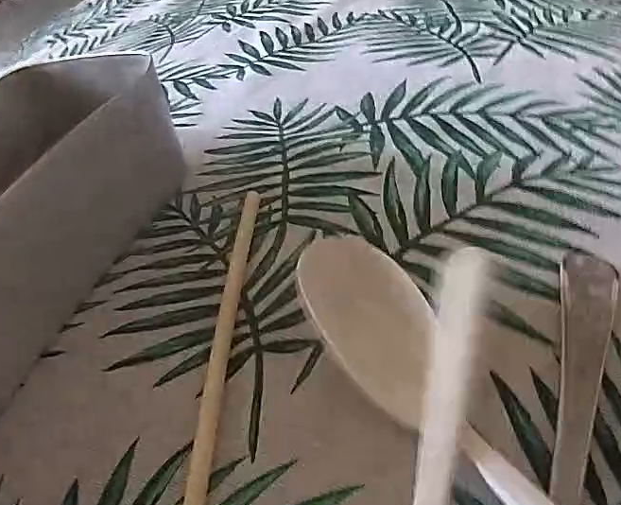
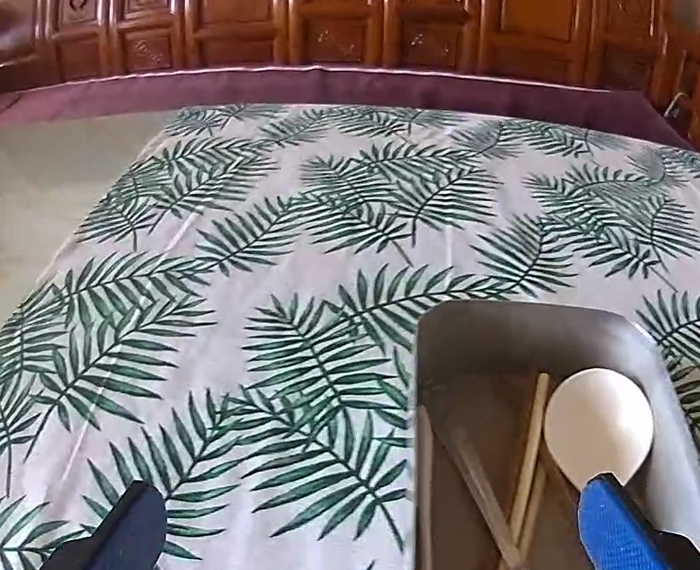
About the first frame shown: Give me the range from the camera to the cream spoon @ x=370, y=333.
154 millimetres.
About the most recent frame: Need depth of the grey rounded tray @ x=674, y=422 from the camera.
194 millimetres.
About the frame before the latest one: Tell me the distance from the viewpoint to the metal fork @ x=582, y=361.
142 millimetres.
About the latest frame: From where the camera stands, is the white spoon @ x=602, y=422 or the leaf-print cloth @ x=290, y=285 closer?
The white spoon.
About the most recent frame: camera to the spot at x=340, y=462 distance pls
239 millimetres.
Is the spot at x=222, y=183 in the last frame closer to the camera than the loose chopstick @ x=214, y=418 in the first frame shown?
No.
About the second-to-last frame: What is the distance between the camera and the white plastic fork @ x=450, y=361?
137 millimetres.
